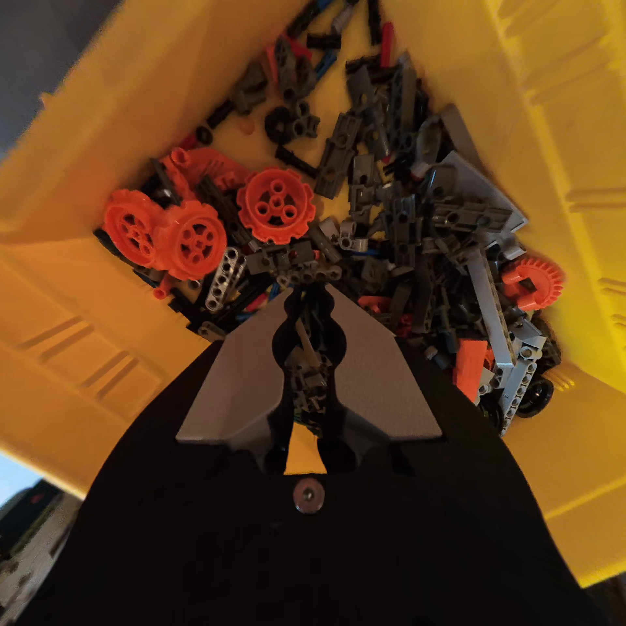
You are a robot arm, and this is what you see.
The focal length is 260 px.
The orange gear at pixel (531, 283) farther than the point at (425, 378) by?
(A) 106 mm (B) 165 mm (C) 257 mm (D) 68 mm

D

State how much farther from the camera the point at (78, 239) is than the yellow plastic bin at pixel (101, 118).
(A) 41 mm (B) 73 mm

A

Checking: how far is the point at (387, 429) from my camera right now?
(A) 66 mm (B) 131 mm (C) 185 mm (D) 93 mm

A

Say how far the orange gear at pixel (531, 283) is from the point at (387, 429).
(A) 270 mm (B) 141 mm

B

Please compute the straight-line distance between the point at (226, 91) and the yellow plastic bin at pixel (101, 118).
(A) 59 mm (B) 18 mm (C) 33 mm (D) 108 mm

A

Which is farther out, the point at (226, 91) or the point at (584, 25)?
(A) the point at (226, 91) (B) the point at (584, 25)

A

